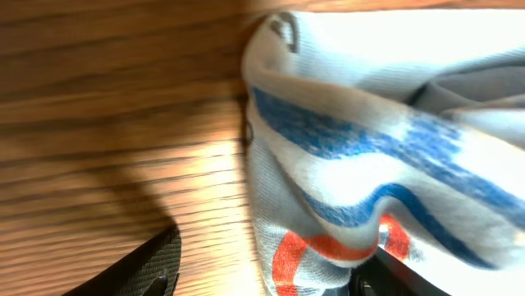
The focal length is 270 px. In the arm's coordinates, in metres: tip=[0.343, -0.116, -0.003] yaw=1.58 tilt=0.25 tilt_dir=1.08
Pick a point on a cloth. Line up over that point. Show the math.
Cloth: at (329, 188)
Going straight down, the gripper lands at: (260, 243)
Offset right in the image: about 0.015 m
Offset up in the image: about 0.033 m
Image right, in the arm's axes = (cos(yaw), sin(yaw)) = (cos(1.58), sin(1.58)) = (-0.009, 1.000)
Image up, in the arm's axes = (-sin(yaw), cos(yaw)) = (-1.000, -0.009)
Move = offset right * image right + offset up * image up = 0.015 * (-0.009, 1.000) + 0.033 * (-1.000, -0.009) = (-0.033, 0.015) m
Target = tip + move = (0.343, -0.116) + (-0.033, 0.015) = (0.310, -0.101) m
Distance to move = sqrt((-0.033)^2 + 0.015^2) = 0.036 m
Lined up before moving (within 0.02 m)? 0.036 >= 0.02, so no
